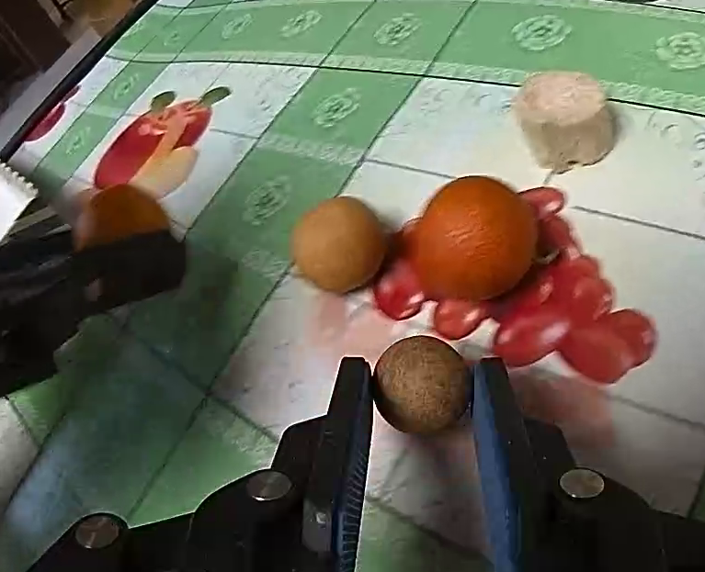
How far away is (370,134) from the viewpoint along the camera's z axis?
0.205 m

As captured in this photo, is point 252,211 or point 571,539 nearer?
point 571,539

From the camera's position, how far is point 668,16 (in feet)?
0.575

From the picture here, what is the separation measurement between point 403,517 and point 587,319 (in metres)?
0.067

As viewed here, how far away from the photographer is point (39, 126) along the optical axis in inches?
14.35

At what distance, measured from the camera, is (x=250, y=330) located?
0.588 ft

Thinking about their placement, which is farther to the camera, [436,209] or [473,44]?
[473,44]

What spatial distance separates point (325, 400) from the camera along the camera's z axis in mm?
154

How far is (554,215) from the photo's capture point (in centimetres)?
15.4

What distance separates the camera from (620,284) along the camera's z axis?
0.439 ft

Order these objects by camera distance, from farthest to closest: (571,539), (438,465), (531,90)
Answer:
(531,90)
(438,465)
(571,539)

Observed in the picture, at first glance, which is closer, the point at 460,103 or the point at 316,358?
the point at 316,358

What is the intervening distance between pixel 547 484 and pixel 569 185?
105 millimetres

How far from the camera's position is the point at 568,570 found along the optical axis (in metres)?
0.065

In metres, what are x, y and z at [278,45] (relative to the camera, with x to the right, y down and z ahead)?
(-0.041, -0.125, 0.277)

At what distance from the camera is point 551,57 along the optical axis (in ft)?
0.617

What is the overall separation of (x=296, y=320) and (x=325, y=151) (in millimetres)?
72

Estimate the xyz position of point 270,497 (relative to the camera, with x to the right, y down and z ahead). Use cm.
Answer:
(-1.2, 3.1, 7.9)

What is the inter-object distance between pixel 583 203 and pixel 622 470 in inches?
3.03

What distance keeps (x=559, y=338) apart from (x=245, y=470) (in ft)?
0.303

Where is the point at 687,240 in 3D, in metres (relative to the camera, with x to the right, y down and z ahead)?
(0.088, -0.011, 0.131)

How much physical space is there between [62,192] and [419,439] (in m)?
0.260

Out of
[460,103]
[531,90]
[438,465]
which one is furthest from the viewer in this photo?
[460,103]
